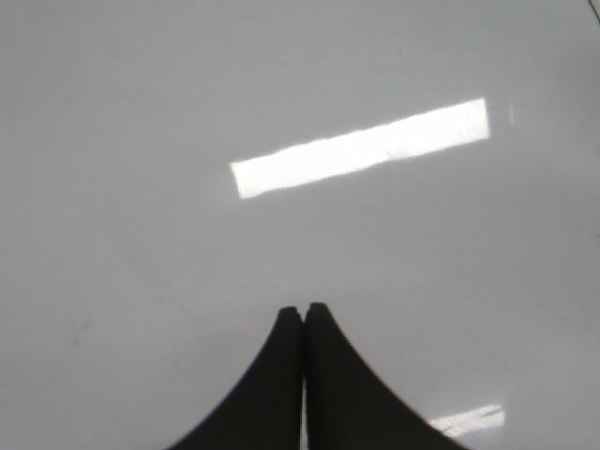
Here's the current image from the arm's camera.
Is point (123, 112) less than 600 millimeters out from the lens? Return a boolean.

true

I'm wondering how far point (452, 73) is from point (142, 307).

186 millimeters

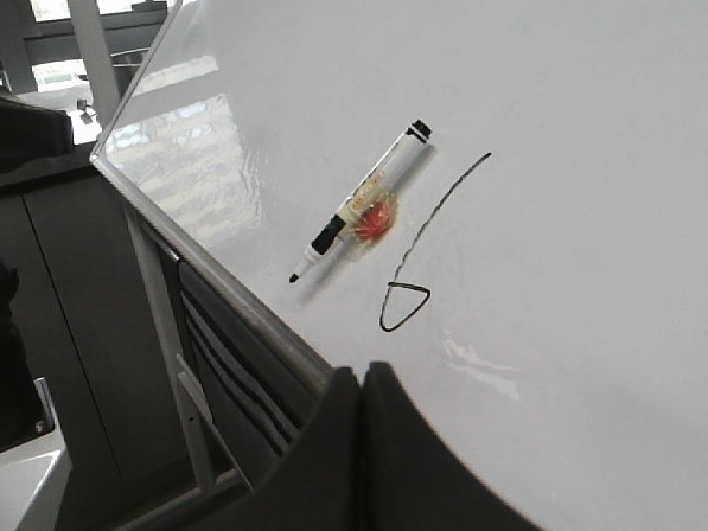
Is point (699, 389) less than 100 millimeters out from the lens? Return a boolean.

false

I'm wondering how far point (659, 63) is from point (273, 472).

303 millimeters

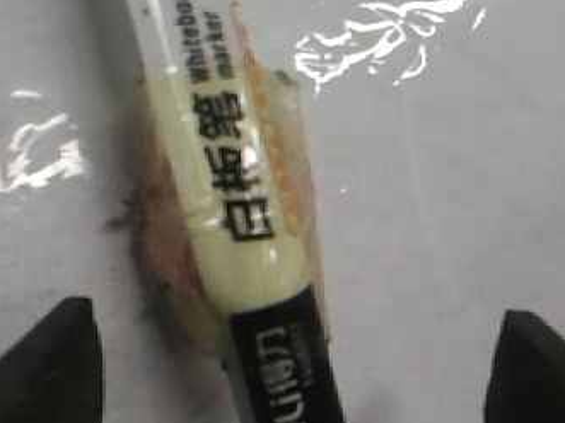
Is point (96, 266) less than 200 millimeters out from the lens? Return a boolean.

true

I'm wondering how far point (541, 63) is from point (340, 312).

70 millimeters

